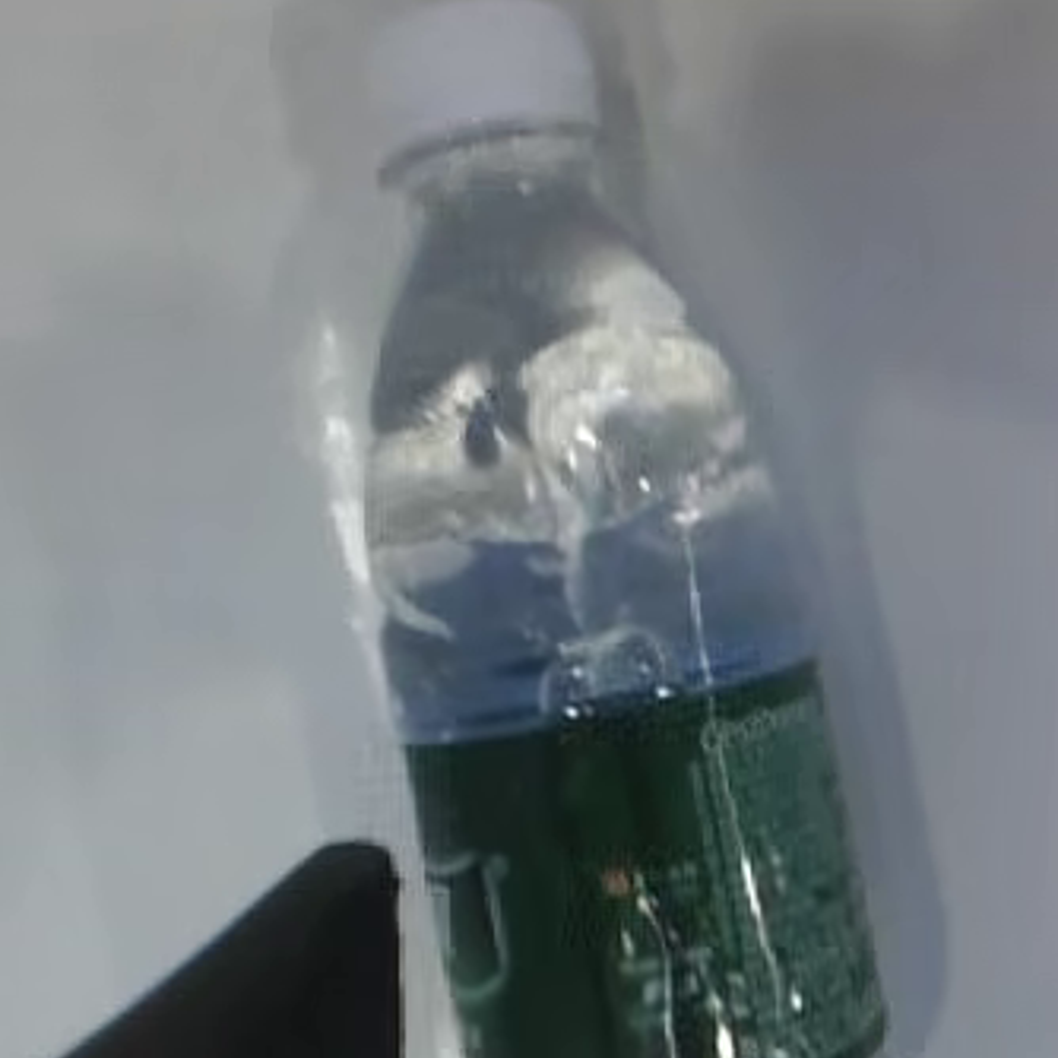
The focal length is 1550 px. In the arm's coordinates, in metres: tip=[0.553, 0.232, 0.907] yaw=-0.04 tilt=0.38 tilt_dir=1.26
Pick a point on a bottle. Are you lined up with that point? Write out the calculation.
Bottle: at (603, 647)
Where the gripper would land: (710, 774)
Error right in the picture ≈ -0.015 m
Error up in the picture ≈ 0.016 m
Picture right, in the arm's axes = (cos(yaw), sin(yaw)) = (cos(-0.04), sin(-0.04)) = (0.999, -0.040)
Picture up, in the arm's axes = (-sin(yaw), cos(yaw)) = (0.040, 0.999)
Move = error right × picture right + error up × picture up = -0.015 × (0.999, -0.040) + 0.016 × (0.040, 0.999) = (-0.014, 0.017) m
Goal = tip + move = (0.553, 0.232) + (-0.014, 0.017) = (0.539, 0.249) m
Distance to move = √((-0.014)² + 0.017²) = 0.022 m
Lined up (within 0.02 m)? 0.022 ≥ 0.02, so no
